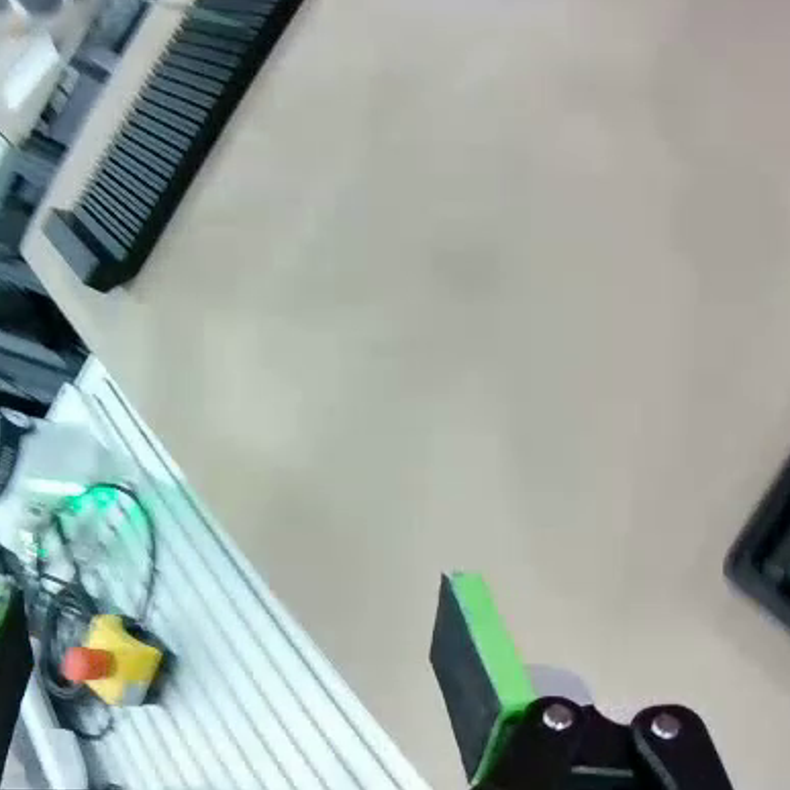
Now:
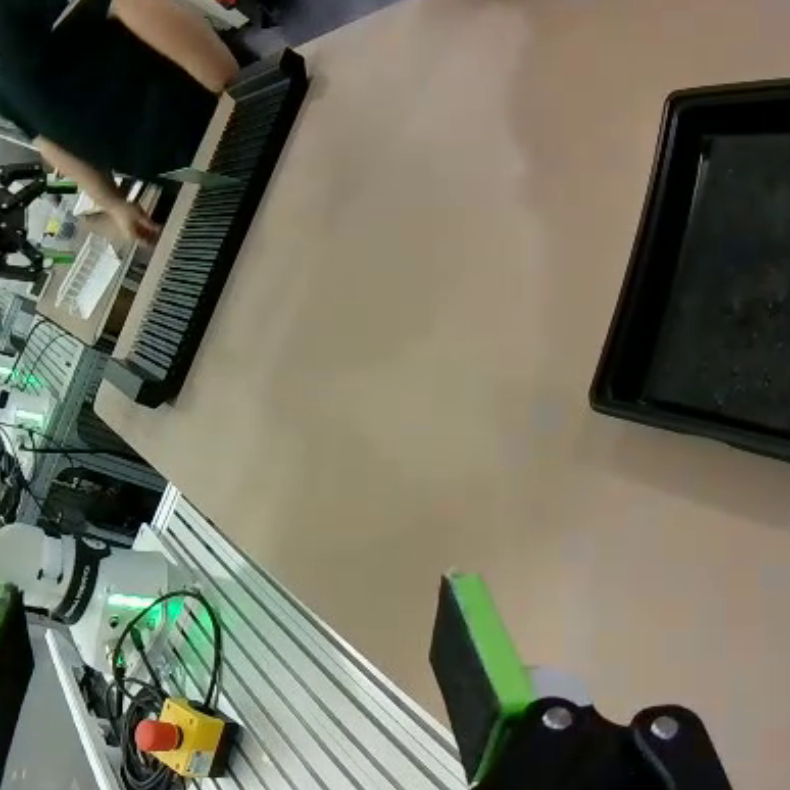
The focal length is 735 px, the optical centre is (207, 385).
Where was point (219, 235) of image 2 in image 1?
[209, 91]
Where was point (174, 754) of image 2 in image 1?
[106, 682]
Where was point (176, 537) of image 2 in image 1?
[105, 409]
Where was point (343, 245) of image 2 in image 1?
[388, 166]
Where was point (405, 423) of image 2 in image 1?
[459, 452]
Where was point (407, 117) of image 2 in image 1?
[497, 22]
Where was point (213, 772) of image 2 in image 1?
[144, 701]
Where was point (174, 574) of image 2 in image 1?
[103, 458]
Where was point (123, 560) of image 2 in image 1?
[47, 438]
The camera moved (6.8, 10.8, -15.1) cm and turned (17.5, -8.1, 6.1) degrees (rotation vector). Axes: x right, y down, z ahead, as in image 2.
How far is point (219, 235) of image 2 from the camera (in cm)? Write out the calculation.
Same point in image 1: (209, 91)
Lens distortion: too large to triangulate
Estimated depth ≈ 88.8 cm
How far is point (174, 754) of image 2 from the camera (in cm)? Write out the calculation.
Same point in image 1: (106, 682)
Lens distortion: too large to triangulate
Estimated depth ≈ 75.9 cm
